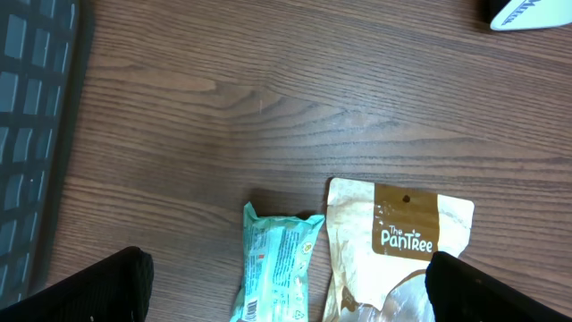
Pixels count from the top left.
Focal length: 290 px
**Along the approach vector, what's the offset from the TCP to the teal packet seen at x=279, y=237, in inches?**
5.5 inches forward.

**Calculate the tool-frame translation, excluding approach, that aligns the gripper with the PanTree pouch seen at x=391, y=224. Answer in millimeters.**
It's 100 millimeters right and 102 millimeters down.

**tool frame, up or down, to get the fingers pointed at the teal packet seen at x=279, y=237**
Move down.

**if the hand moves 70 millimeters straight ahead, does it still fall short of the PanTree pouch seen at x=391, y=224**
Yep.

